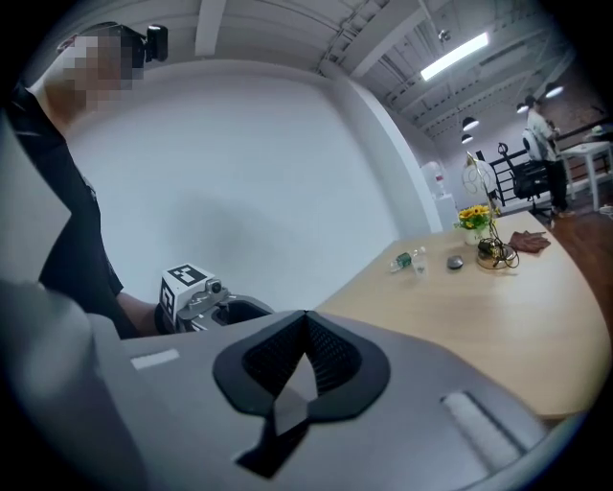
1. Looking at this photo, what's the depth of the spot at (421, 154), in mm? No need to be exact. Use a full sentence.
In this image, the depth of the spot at (421, 154) is roughly 2599 mm.
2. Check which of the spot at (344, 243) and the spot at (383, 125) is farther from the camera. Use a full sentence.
Depth comparison of the spot at (344, 243) and the spot at (383, 125): the farther is the spot at (383, 125).
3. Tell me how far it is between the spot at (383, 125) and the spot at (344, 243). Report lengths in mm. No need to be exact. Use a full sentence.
distance from the spot at (383, 125) to the spot at (344, 243) is roughly 1239 mm
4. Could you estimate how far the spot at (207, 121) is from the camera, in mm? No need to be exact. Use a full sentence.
Along the camera's viewing axis, the spot at (207, 121) is 629 mm out.
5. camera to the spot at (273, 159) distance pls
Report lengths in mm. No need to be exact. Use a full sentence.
The spot at (273, 159) sits 785 mm from the camera.
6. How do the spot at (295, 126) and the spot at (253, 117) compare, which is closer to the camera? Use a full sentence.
Looking at the spot at (295, 126) and the spot at (253, 117), the camera sits closer to the spot at (253, 117).
